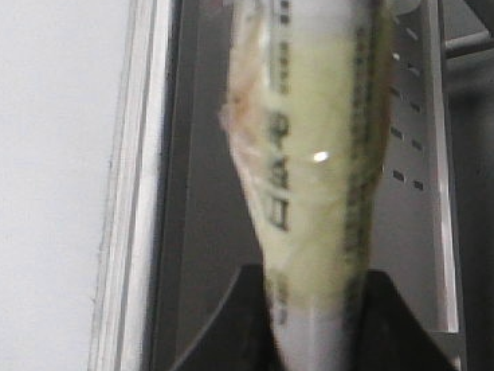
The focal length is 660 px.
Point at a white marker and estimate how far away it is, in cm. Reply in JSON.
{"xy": [306, 113], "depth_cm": 8.9}
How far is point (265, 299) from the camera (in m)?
0.099
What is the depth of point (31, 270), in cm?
24.0
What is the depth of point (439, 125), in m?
0.675
